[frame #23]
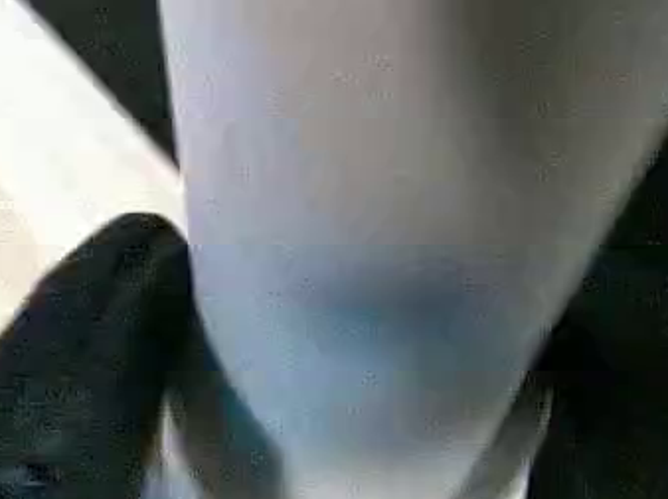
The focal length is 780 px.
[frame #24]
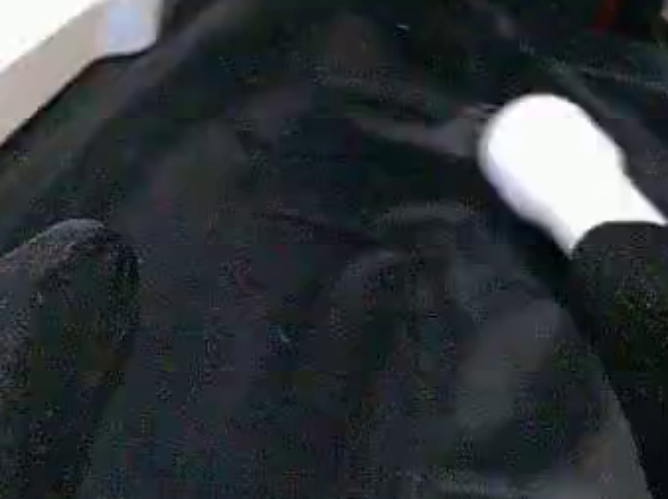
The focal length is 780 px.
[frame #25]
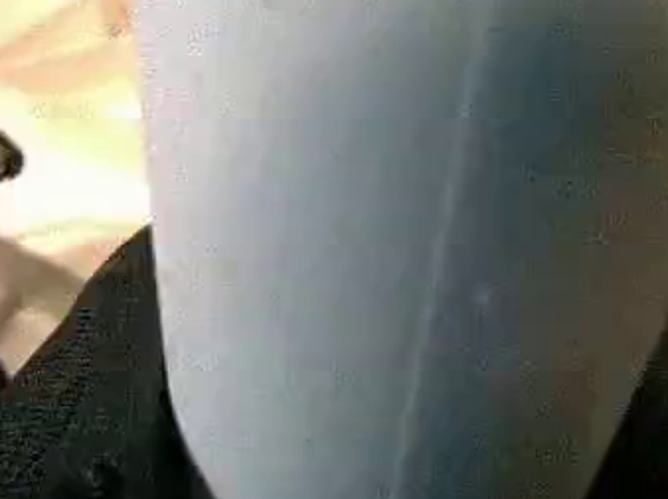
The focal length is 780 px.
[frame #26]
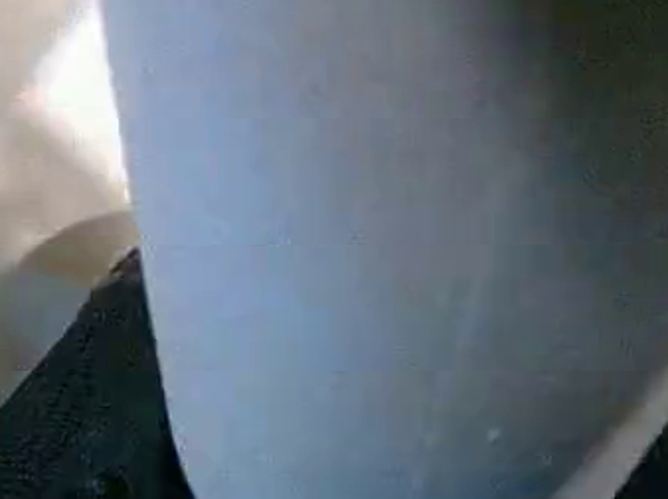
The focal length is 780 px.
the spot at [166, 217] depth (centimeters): 5.9
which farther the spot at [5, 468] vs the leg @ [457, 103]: spot at [5, 468]
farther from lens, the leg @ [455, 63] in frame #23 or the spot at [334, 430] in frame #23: spot at [334, 430] in frame #23
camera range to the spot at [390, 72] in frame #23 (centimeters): 4.7
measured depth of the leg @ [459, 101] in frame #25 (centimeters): 4.5
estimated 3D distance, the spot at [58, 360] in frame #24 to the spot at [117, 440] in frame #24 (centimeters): 16.7
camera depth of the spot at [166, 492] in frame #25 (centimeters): 7.4
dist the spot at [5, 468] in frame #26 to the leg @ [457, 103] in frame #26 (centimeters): 5.1
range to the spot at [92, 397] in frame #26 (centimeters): 7.5
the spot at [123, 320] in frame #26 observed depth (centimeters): 8.3
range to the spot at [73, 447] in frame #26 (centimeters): 7.0
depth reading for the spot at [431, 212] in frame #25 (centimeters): 4.9
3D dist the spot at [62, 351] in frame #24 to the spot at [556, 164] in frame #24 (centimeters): 29.0
